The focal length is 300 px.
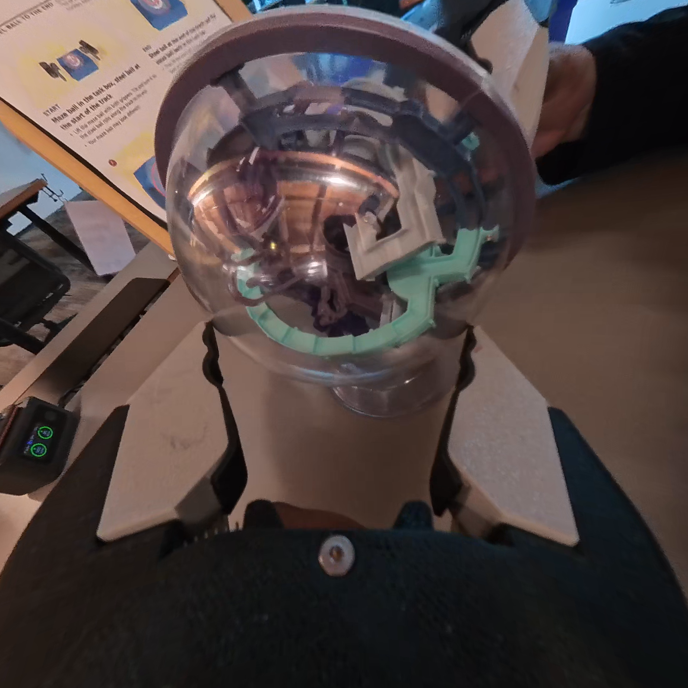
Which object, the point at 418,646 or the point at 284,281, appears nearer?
the point at 418,646

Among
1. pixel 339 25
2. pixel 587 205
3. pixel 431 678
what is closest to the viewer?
pixel 431 678

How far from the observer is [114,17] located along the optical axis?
30.7cm

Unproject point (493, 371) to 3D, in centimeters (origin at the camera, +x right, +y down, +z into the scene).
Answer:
(4.8, 0.9, 9.7)

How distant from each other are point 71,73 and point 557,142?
1.435 feet

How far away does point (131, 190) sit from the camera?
297mm

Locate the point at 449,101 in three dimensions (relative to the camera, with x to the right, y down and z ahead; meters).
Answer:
(0.029, -0.066, 0.082)

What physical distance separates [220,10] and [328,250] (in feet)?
1.650

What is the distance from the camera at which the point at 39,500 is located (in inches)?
10.62

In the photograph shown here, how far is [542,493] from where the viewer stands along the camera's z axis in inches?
2.49

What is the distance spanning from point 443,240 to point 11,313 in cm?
227.4

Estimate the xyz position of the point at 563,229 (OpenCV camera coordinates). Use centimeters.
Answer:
(18.1, -9.5, 25.1)

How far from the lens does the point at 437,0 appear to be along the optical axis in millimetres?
189

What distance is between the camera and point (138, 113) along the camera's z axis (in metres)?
0.307

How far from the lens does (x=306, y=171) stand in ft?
0.297

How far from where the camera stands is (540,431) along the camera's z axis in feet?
0.252

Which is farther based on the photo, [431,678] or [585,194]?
[585,194]

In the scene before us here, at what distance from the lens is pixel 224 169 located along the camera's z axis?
0.093 metres

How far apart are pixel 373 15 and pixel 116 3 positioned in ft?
1.436

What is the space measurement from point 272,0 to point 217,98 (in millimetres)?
6189

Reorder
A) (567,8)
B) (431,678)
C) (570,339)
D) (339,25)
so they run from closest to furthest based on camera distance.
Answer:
1. (431,678)
2. (339,25)
3. (570,339)
4. (567,8)

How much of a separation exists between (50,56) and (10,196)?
7.046 ft

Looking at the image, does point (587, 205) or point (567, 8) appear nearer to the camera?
point (587, 205)
